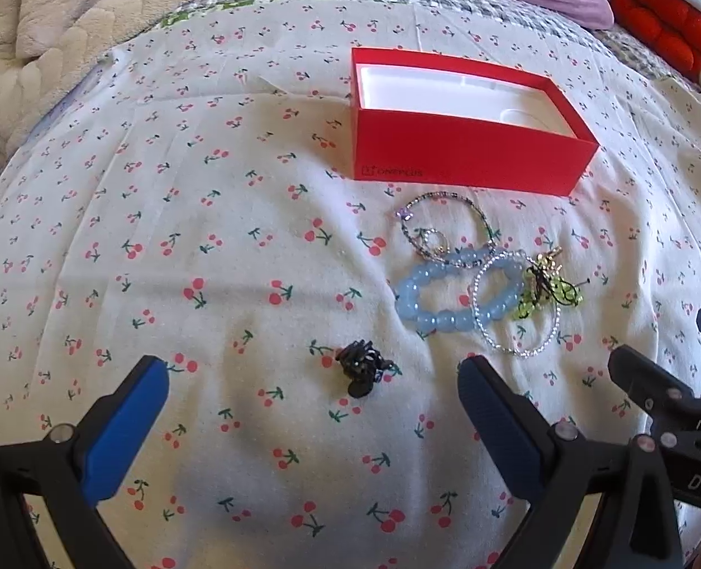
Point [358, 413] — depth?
Looks like 0.152 metres.
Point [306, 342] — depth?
Looks like 0.167 metres.
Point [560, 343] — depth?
Looks like 0.176 metres.
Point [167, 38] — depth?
Looks like 0.310 metres.
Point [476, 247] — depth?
Looks like 0.203 metres.
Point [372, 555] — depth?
Looks like 0.119 metres.
